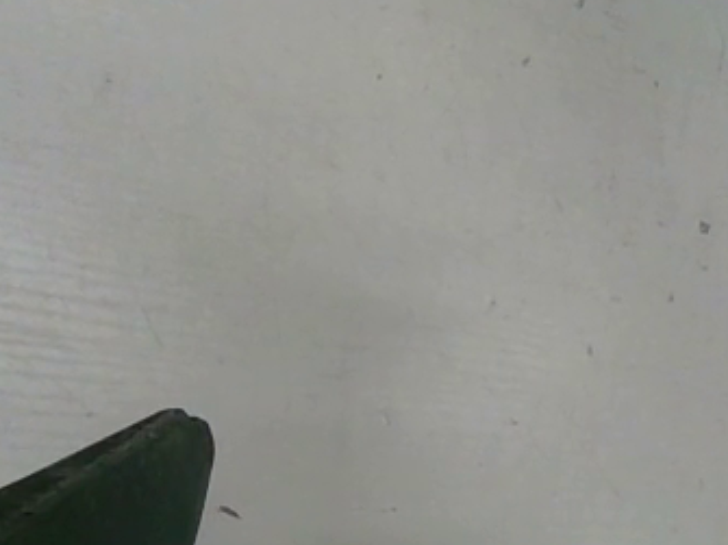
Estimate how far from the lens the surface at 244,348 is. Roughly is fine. The estimated depth of the surface at 244,348 from the camera is 24 cm.
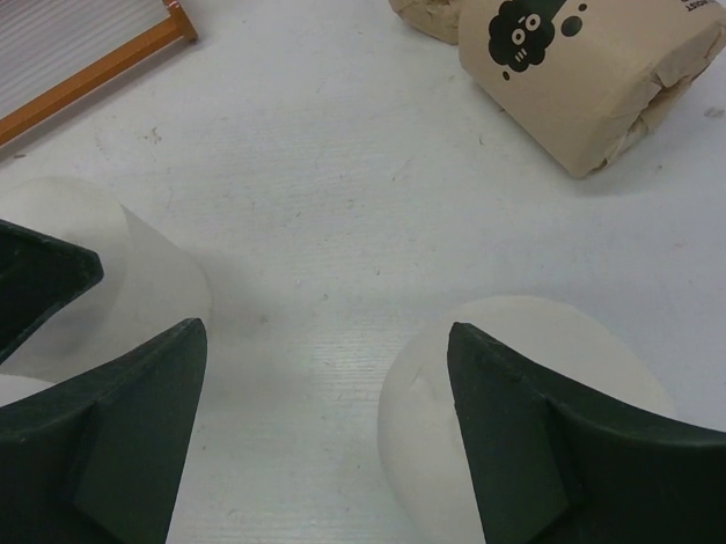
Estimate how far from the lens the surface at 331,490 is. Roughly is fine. The estimated depth of the surface at 331,490 from the camera is 29 cm.
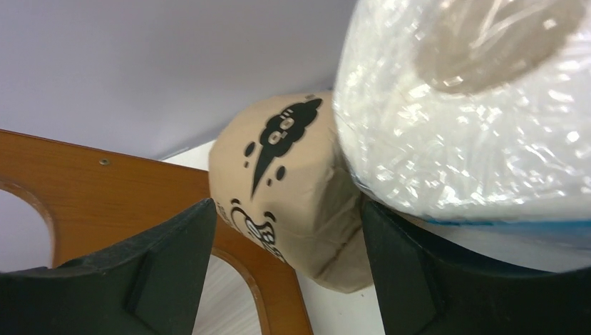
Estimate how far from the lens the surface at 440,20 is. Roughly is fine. The estimated depth of the surface at 440,20 from the camera is 9 cm.
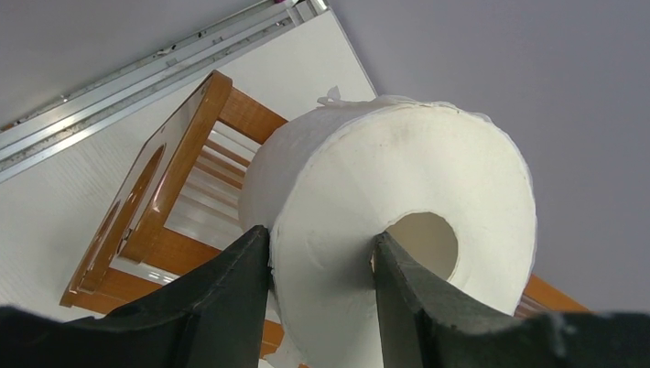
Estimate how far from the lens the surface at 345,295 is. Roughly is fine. The estimated depth of the surface at 345,295 from the camera is 14 cm.
